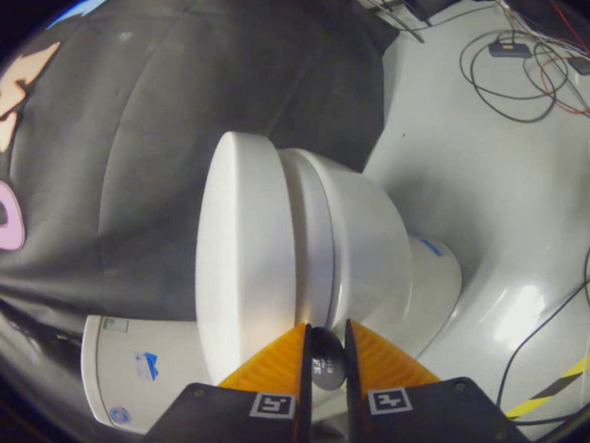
- How far off is the spot at (449,173) from whoever took this picture in inches? Answer in a sentence.
- The distance between the lens and the spot at (449,173) is 17.4 inches.
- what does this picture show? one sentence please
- a gripper with orange fingers is holding a small dark object in front of a big white rounded object, with black sheeting on one side and a pale floor with cables on the other.
- Checking: how far is the spot at (175,104) from my camera right now in inches? Answer in a sentence.
- The estimated depth of the spot at (175,104) from the camera is 18.1 inches.
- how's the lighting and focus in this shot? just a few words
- brightly lit, slightly soft focus
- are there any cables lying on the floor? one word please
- yes
- Say the depth of the grey floor @ (488,199). Use inches. Tell me briefly.
- The grey floor @ (488,199) is at a depth of 13.5 inches.
- For the spot at (506,168) and the spot at (141,196), which is farther from the camera? Answer in a sentence.
- Comparing the spot at (506,168) with the spot at (141,196), the object at greater depth is the spot at (141,196).
